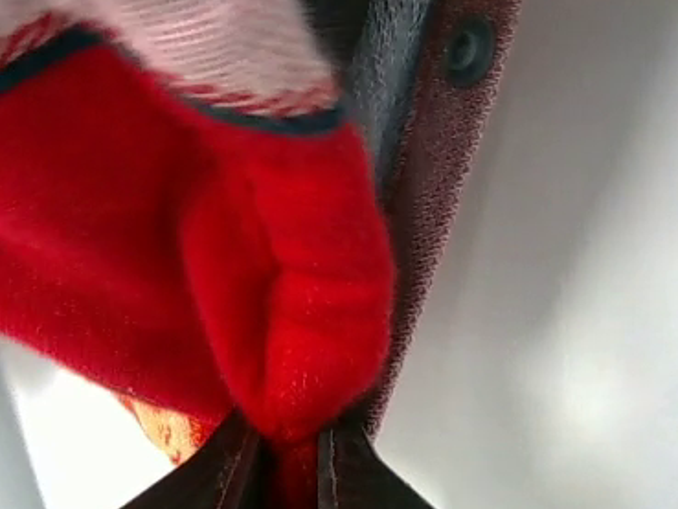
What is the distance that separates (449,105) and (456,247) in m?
0.045

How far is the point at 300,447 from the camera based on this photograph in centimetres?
12.0

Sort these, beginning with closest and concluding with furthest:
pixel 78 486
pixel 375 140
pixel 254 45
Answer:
pixel 254 45
pixel 375 140
pixel 78 486

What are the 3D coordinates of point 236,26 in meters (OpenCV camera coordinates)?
(-0.012, -0.027, 0.089)

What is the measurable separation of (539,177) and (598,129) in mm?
15

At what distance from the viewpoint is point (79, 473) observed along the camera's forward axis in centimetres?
32.9

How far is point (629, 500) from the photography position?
0.153 m

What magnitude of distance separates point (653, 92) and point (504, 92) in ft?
0.095

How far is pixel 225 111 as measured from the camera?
101 millimetres

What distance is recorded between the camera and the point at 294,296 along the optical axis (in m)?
0.119

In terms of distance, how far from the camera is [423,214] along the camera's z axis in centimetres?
13.3

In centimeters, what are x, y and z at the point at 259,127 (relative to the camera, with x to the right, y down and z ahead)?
(-1.1, -1.8, 10.4)

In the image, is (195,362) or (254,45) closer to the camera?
(254,45)

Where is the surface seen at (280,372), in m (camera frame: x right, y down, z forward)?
(-0.010, 0.020, 0.120)

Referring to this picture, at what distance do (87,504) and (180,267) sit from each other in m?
0.255

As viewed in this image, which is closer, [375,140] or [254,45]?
[254,45]

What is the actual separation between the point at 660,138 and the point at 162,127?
8.8 cm

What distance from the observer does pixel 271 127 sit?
0.104 m

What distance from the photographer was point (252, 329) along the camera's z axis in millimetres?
123

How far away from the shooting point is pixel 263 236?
12.0cm

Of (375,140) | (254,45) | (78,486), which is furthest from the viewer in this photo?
(78,486)

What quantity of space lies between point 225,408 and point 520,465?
76 mm
